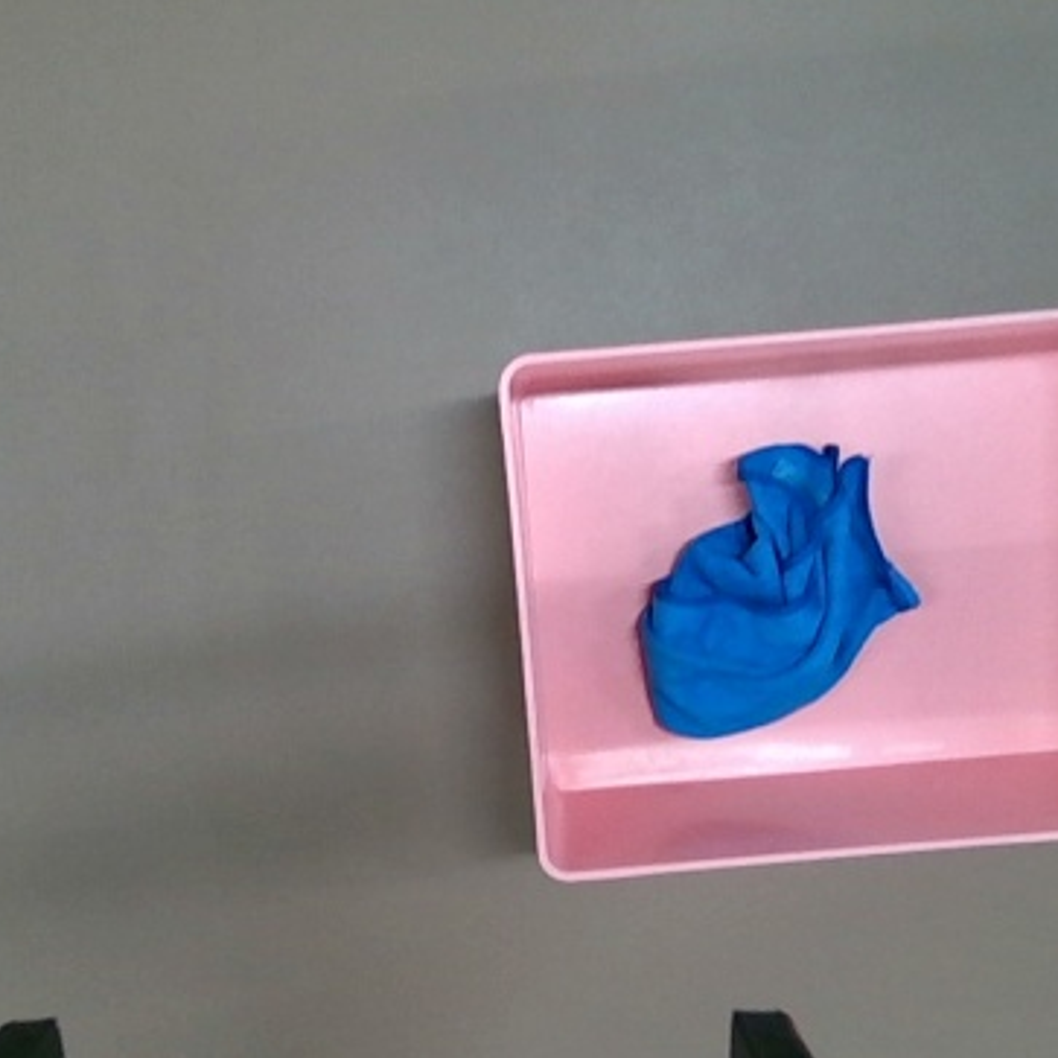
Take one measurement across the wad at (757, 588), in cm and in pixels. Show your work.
Physical span ≈ 13.0 cm
Opposite edges: (638, 634), (878, 542)
Span in pixels = √((878 − 638)² + (634 − 542)²) = 257 px
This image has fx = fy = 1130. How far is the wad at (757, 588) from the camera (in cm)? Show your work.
Depth = focal length × physical span ÷ span in pixels = 1130 × 13.0 ÷ 257 = 57.2 cm
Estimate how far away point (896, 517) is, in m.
0.59
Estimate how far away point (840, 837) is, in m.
0.55
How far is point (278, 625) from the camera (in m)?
0.61
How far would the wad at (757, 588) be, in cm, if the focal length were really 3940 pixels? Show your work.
Depth = focal length × physical span ÷ span in pixels = 3940 × 13.0 ÷ 257 = 199.3 cm
